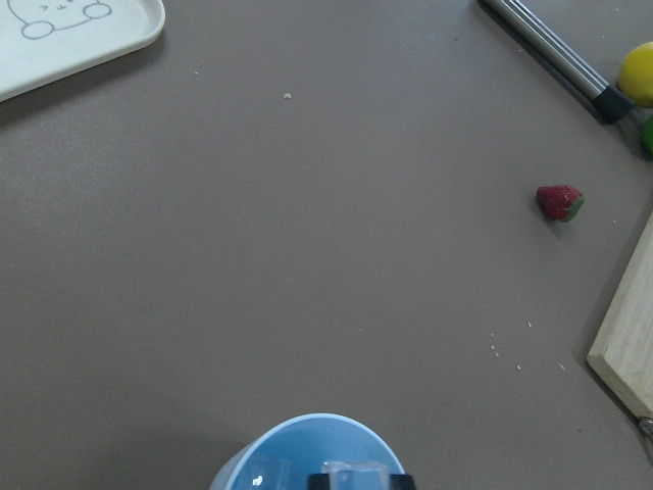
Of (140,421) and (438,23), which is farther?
(438,23)

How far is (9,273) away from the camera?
0.768ft

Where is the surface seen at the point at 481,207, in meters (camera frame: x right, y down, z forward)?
(0.126, -0.033, 0.388)

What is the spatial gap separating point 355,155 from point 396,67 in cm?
11.3

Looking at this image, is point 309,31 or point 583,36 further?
point 583,36

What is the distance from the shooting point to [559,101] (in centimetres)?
50.2

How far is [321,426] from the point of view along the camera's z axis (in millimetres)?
193

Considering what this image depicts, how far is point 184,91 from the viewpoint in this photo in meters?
0.32

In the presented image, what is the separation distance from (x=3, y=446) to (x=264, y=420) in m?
0.12

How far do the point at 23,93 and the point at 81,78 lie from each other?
3.4 cm

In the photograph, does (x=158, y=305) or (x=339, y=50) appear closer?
(x=158, y=305)

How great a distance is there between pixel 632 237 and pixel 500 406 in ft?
0.83

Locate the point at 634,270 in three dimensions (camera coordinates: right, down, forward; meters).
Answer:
(0.272, 0.020, 0.418)

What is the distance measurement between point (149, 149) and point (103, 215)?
5.2 cm

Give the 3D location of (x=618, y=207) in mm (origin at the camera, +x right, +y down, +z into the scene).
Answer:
(288, -40, 468)

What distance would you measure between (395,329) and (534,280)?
14.2 cm

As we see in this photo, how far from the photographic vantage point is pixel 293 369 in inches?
10.74

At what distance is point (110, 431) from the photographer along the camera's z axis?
225mm

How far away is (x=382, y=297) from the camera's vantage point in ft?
1.04

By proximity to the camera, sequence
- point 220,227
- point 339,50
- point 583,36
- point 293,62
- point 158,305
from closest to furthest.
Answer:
point 158,305, point 220,227, point 293,62, point 339,50, point 583,36

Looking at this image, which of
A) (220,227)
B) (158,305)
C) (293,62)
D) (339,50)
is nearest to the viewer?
(158,305)

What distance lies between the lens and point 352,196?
1.113 feet

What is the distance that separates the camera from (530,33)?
0.51m
